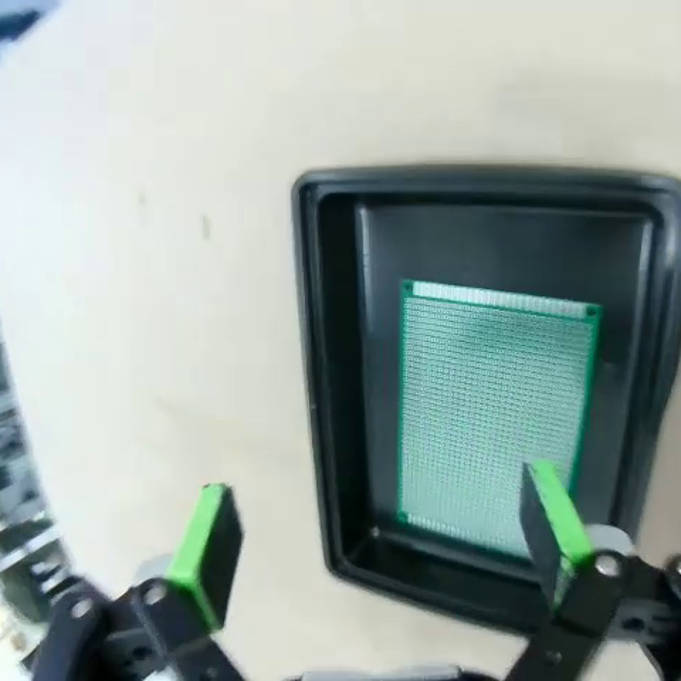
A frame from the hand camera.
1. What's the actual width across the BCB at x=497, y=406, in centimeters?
~7.9 centimeters.
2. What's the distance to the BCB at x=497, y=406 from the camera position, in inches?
~8.1 inches.
